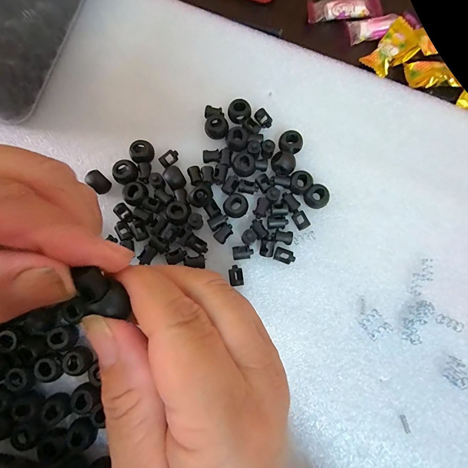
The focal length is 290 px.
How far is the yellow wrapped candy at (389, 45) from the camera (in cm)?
24.1
